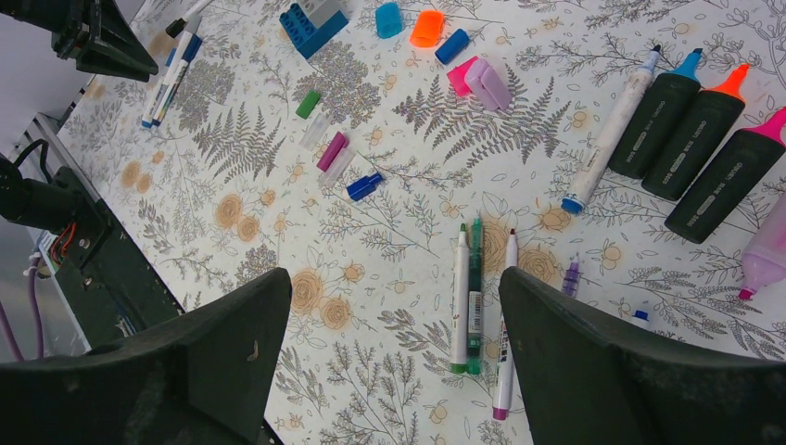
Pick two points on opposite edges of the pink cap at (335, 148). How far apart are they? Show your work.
True span ≈ 3.9 cm
Edges: (322, 169), (343, 136)
Span in pixels = √((343 − 322)² + (169 − 136)²) = 39 px
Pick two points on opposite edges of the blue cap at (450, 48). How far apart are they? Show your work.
True span ≈ 3.3 cm
Edges: (439, 60), (466, 33)
Span in pixels = √((466 − 439)² + (60 − 33)²) = 38 px
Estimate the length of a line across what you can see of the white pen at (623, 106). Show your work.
True span ≈ 14.2 cm
Edges: (569, 212), (656, 45)
Span in pixels = √((656 − 569)² + (212 − 45)²) = 188 px
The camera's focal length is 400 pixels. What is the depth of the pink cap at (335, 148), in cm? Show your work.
Distance from the camera = focal length × true span ÷ span in pixels = 400 × 3.9 ÷ 39 = 40.0 cm
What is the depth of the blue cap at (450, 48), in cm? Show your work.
Distance from the camera = focal length × true span ÷ span in pixels = 400 × 3.3 ÷ 38 = 34.7 cm
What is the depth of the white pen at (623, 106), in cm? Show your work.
Distance from the camera = focal length × true span ÷ span in pixels = 400 × 14.2 ÷ 188 = 30.2 cm
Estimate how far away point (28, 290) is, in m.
0.573
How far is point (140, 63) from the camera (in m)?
0.525
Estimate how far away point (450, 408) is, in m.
0.291
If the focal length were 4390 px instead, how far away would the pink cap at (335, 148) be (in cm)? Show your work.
Distance from the camera = focal length × true span ÷ span in pixels = 4390 × 3.9 ÷ 39 = 439.0 cm
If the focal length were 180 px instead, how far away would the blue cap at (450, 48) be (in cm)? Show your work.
Distance from the camera = focal length × true span ÷ span in pixels = 180 × 3.3 ÷ 38 = 15.6 cm
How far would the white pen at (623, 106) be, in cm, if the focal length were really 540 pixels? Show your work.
Distance from the camera = focal length × true span ÷ span in pixels = 540 × 14.2 ÷ 188 = 40.8 cm
